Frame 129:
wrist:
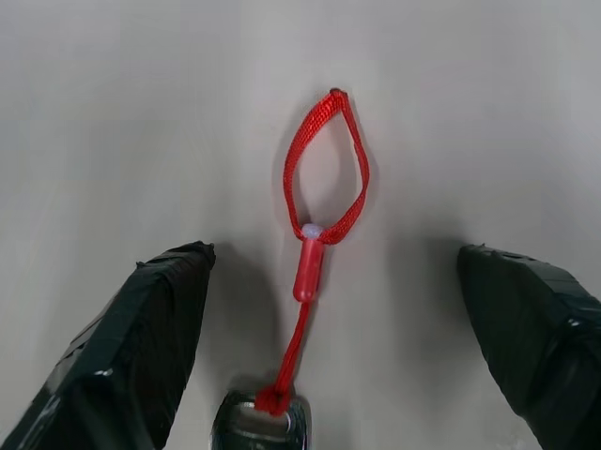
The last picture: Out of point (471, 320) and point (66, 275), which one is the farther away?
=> point (66, 275)
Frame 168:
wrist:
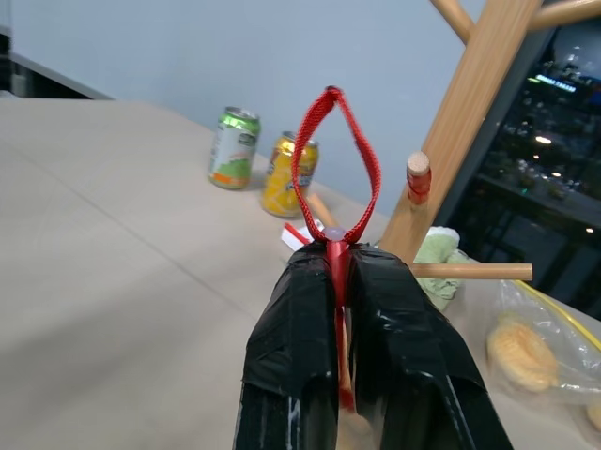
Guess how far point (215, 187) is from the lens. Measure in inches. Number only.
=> 22.9
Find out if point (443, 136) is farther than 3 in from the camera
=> yes
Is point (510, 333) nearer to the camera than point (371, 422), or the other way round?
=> point (371, 422)
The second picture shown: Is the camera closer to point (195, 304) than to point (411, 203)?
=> no
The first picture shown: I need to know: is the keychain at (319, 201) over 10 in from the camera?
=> no
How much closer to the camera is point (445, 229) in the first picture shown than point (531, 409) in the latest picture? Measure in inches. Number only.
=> 9.0
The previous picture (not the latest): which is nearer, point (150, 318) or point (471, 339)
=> point (150, 318)
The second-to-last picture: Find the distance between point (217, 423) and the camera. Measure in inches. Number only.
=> 3.7
